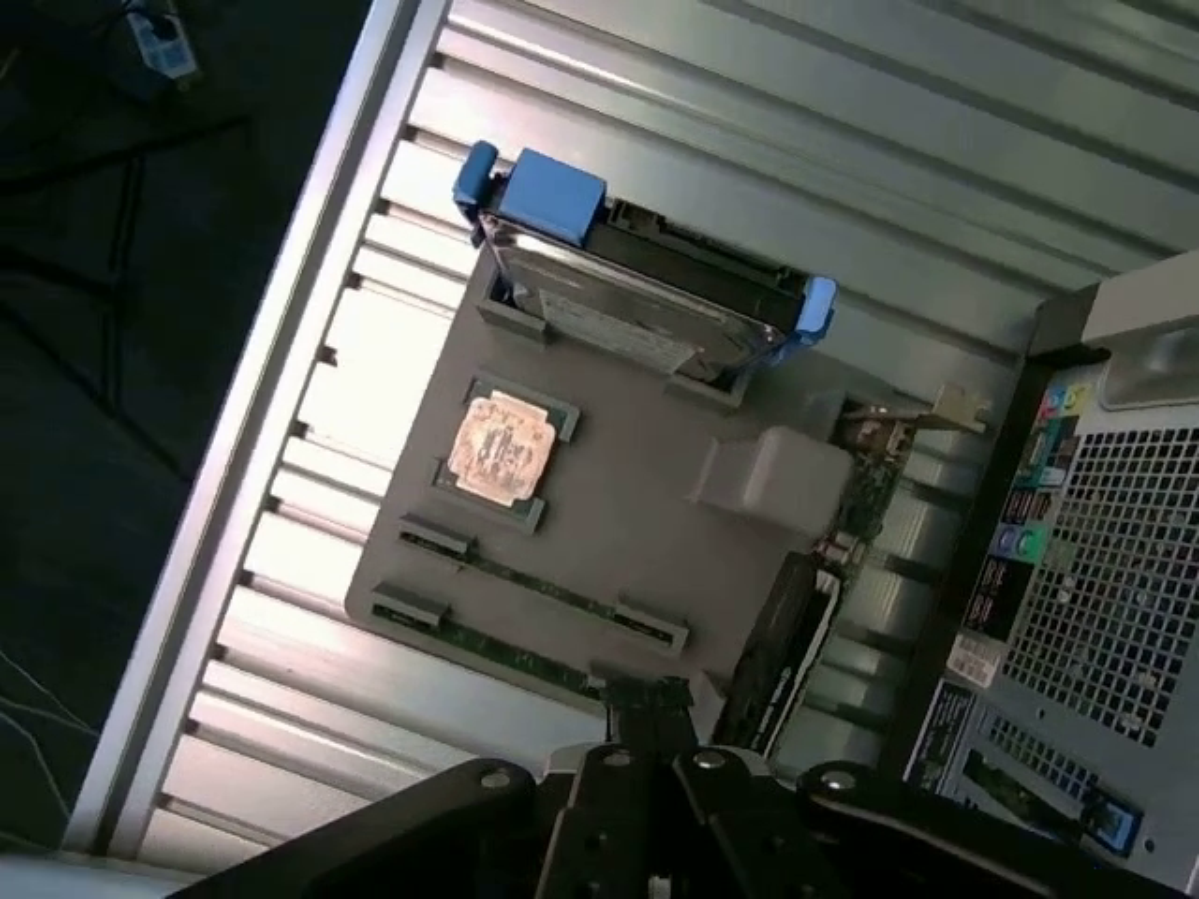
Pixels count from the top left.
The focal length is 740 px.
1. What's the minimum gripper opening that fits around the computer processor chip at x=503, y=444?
44mm
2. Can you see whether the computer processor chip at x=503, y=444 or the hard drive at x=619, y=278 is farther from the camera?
the computer processor chip
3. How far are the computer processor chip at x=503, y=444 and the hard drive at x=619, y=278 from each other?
146mm
